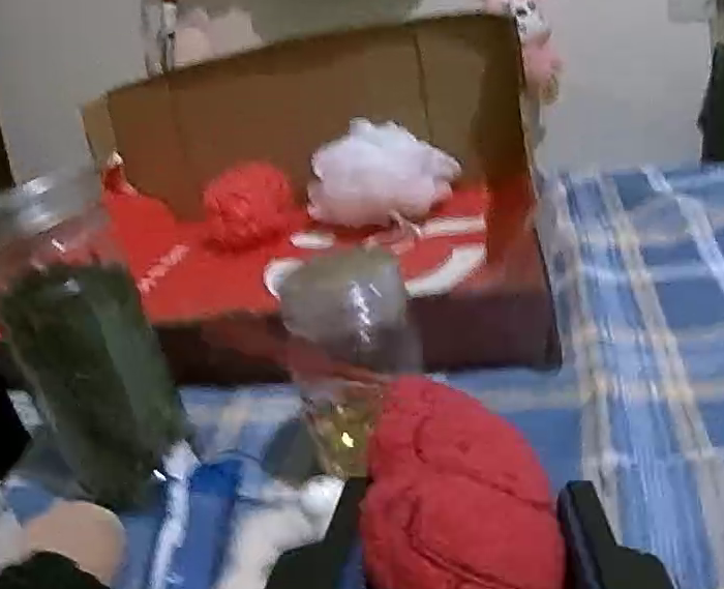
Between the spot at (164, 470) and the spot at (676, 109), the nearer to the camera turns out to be the spot at (164, 470).
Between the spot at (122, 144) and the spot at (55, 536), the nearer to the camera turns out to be the spot at (55, 536).
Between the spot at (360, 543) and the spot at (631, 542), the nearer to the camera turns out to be the spot at (360, 543).
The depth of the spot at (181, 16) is 52.0 inches.
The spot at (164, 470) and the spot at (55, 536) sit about 2.1 inches from each other.
